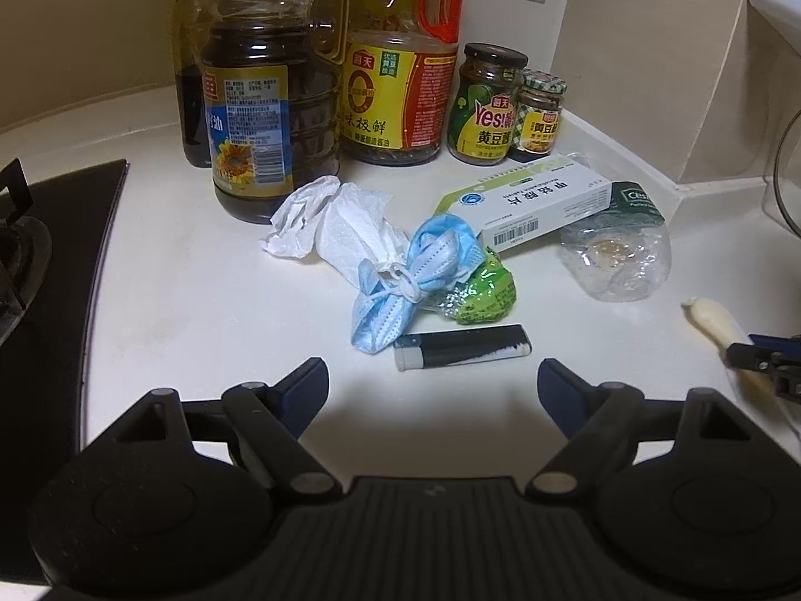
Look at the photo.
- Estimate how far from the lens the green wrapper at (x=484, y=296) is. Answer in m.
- Close to 0.249 metres.
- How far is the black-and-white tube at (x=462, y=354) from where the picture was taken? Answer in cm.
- The depth is 23.5 centimetres.
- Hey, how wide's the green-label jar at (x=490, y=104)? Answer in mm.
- Somewhere near 65 millimetres.
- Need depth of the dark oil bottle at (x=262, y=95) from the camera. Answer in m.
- Roughly 0.241 metres.
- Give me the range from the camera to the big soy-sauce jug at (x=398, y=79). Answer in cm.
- I'd estimate 34.5 centimetres.
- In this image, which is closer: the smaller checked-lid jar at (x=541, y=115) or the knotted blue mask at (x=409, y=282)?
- The knotted blue mask is closest.
